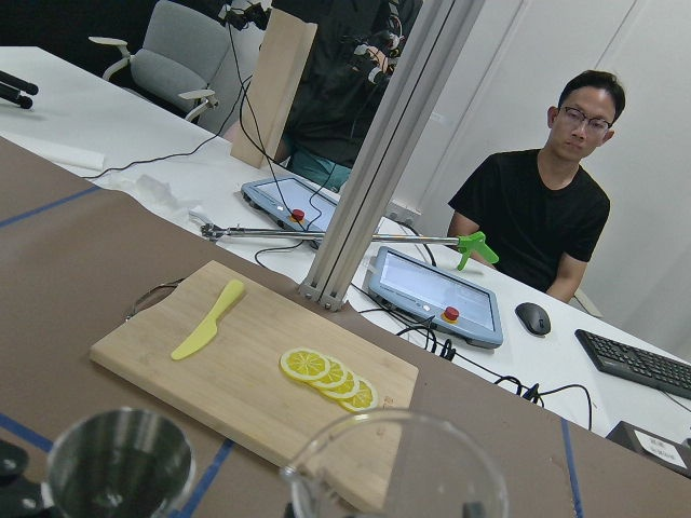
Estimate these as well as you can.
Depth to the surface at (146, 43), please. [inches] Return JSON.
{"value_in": 94.8}
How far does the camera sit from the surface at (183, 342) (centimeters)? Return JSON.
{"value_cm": 55.7}
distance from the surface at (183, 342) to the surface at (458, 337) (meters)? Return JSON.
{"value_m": 0.620}
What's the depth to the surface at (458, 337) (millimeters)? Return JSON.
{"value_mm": 1017}
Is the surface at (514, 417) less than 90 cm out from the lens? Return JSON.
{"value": true}
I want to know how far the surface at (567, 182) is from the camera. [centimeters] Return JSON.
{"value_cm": 162.2}
